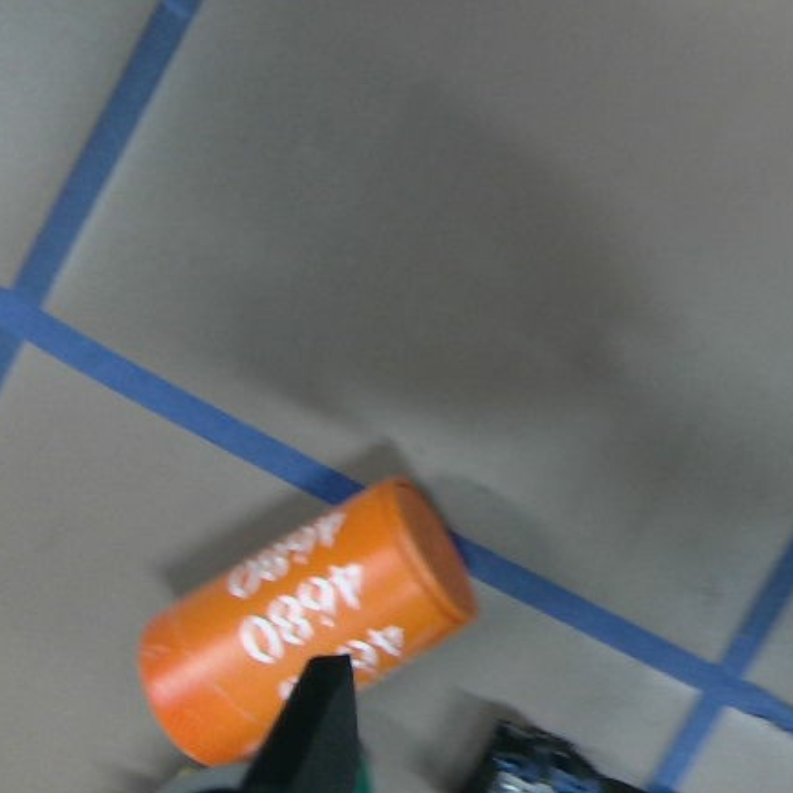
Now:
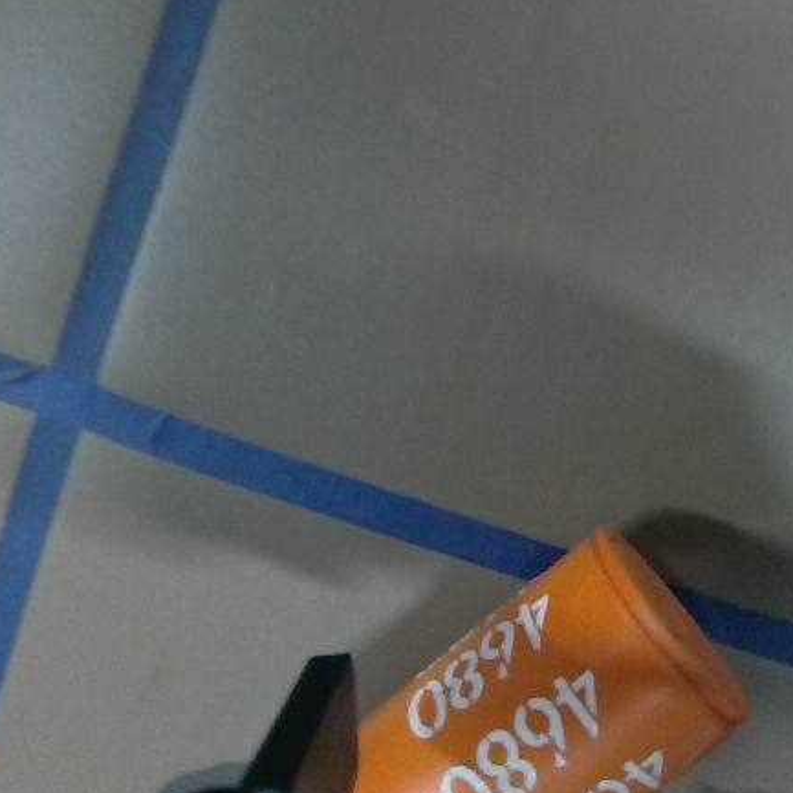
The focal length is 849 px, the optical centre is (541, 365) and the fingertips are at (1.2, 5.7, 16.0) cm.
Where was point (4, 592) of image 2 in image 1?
out of view
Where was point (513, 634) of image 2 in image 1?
[312, 535]
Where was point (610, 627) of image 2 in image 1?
[379, 537]
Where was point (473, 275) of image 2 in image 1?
[334, 276]
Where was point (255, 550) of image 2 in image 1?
[140, 453]
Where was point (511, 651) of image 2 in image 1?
[308, 545]
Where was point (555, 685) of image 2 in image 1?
[331, 570]
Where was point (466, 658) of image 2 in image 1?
[276, 548]
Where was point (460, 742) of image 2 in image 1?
[260, 600]
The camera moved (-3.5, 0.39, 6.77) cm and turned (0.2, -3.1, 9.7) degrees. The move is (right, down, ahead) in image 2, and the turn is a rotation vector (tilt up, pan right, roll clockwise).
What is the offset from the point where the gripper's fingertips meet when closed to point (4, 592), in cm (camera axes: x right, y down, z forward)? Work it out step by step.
In image 1: out of view, so can't triangulate
Depth ≈ 18.8 cm
Right of the camera = (x − centre x) × depth ÷ focal length = (4 − 541) × 18.8 ÷ 849 = -11.9 cm
Down from the camera = (y − centre y) × depth ÷ focal length = (592 − 365) × 18.8 ÷ 849 = 5.0 cm
From the fingertips = (right, down, depth) − fingertips = (-11.9, 5.0, 18.8) − (1.2, 5.7, 16.0) = (-13.1, -0.7, 2.8) cm
Would closing now pinch that exact spot? no
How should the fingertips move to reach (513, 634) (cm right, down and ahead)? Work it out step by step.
In image 1: (312, 535)
Lens distortion: small
With the camera's turn undone = (312, 535) rotated by (-0.2, 3.1, -9.7) degrees = (392, 568)
Parallax in x = 392 − 513 = -121 px
Pixels from centre = 392 − 541 = -149 px
Depth = (focal length × move right − pixels from centre × move ahead) ÷ parallax = (849 × (-3.5) − (-149) × 6.77) ÷ (-121) = (-2971.5 − (-1008.73)) ÷ (-121) = -1962.77 ÷ (-121) = 16.2 cm
Right of the camera = (x − centre x) × depth ÷ focal length = (513 − 541) × 16.2 ÷ 849 = -0.5 cm
Down from the camera = (y − centre y) × depth ÷ focal length = (634 − 365) × 16.2 ÷ 849 = 5.1 cm
From the fingertips = (right, down, depth) − fingertips = (-0.5, 5.1, 16.2) − (1.2, 5.7, 16.0) = (-1.7, -0.6, 0.2) cm
Would closing now pinch that exact spot? yes
